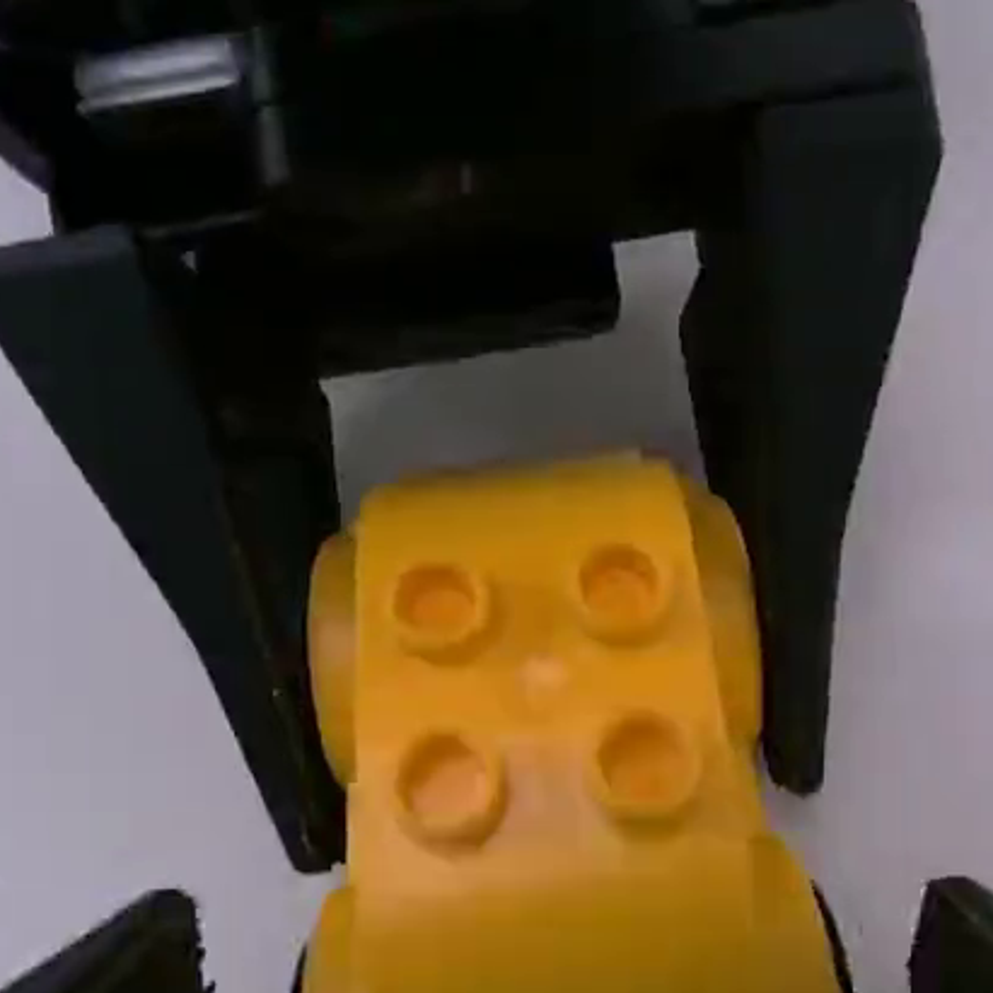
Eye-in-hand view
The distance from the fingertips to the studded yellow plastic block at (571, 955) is 1 centimetre.
